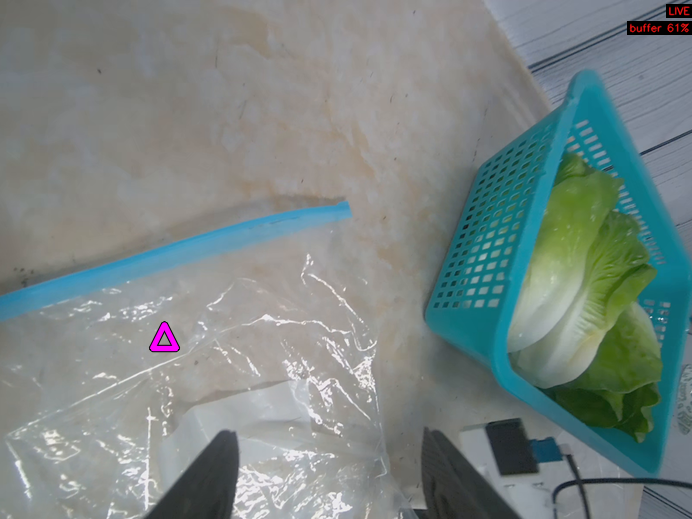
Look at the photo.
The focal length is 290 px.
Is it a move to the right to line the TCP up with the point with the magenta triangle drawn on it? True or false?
false
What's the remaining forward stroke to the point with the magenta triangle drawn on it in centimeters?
8.9 centimeters
